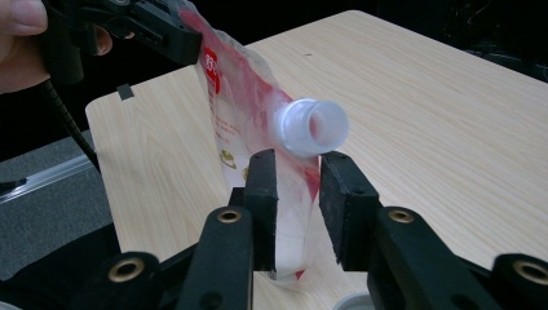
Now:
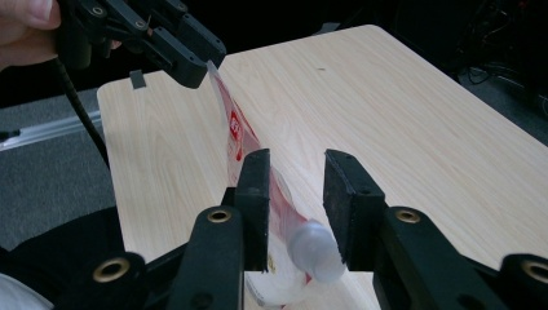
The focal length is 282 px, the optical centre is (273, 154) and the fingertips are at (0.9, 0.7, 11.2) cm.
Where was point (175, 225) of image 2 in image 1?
[177, 236]
